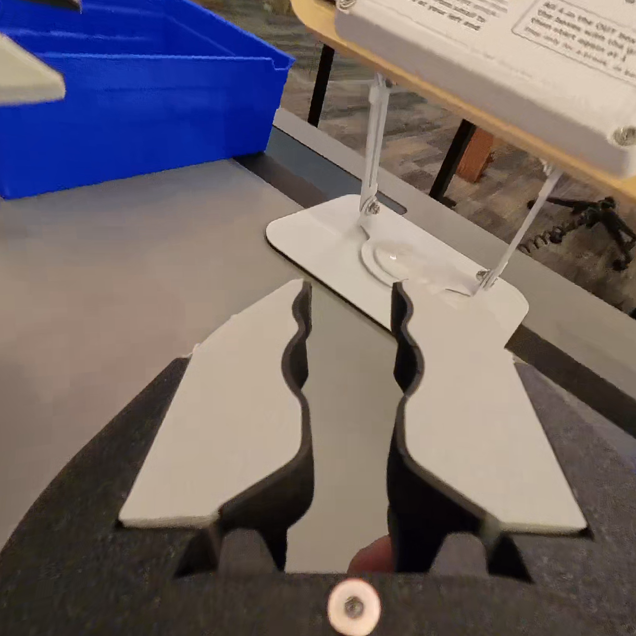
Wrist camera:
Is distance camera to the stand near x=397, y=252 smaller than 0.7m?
Yes.
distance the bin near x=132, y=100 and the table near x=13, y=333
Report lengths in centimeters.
About 20.2cm.
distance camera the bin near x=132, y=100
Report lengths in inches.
Roughly 13.5in.
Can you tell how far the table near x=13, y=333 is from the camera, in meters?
Looks like 0.252m.
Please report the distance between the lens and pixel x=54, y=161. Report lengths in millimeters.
That's 332mm.
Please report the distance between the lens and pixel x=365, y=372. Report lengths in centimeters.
The camera is 28.9cm from pixel x=365, y=372.
